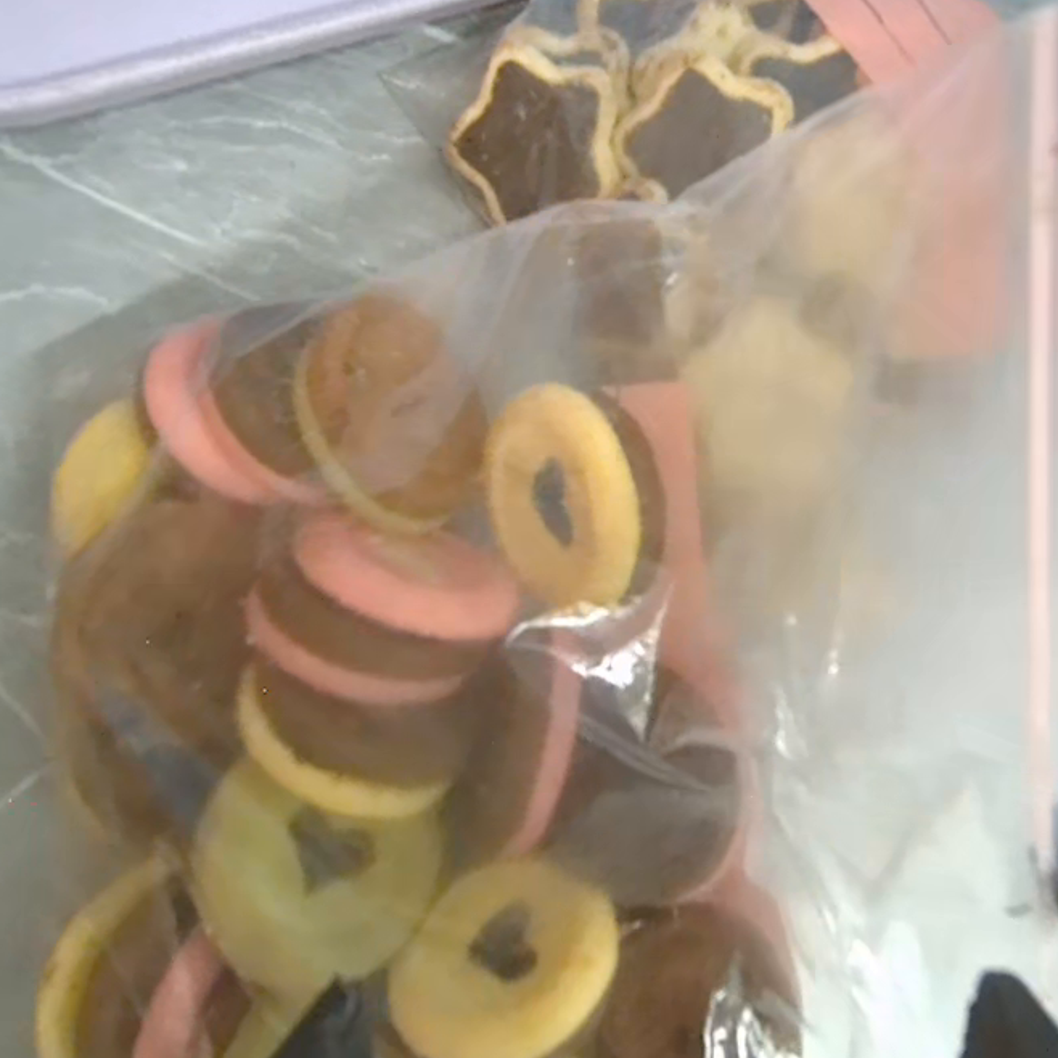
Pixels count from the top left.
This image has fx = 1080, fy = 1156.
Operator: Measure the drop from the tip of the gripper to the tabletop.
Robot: I'd estimate 84 mm.
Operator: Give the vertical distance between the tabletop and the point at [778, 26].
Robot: Its height is 27 mm.
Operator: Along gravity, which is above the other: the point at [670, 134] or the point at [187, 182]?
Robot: It's the point at [670, 134].
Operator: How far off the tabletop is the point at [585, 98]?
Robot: Its height is 19 mm.
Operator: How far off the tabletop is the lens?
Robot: The camera is at 182 mm.
